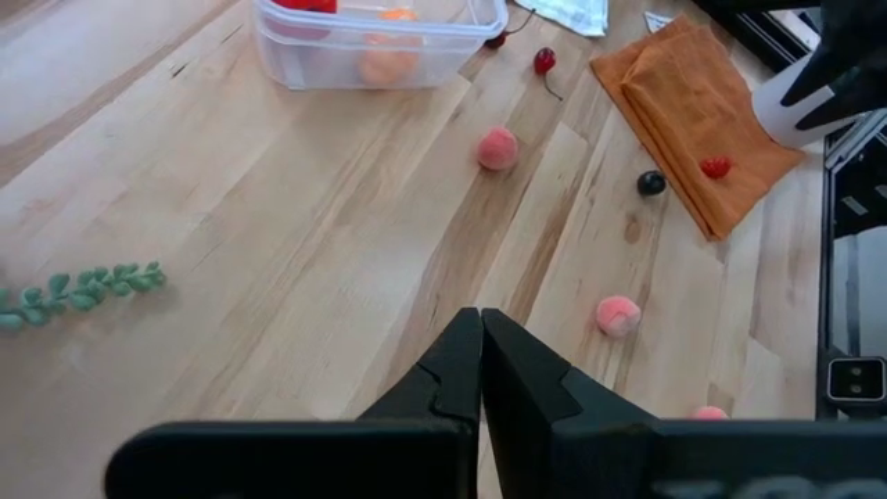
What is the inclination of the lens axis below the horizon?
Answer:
About 60°.
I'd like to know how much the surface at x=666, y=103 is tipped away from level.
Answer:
About 7°.
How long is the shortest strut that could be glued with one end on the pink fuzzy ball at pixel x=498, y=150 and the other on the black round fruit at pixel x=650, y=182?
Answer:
About 5.5 inches.
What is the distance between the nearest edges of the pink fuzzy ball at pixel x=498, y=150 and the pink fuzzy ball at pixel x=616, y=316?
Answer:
About 5.1 inches.
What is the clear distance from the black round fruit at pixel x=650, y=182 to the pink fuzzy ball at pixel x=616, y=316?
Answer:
About 5.1 inches.
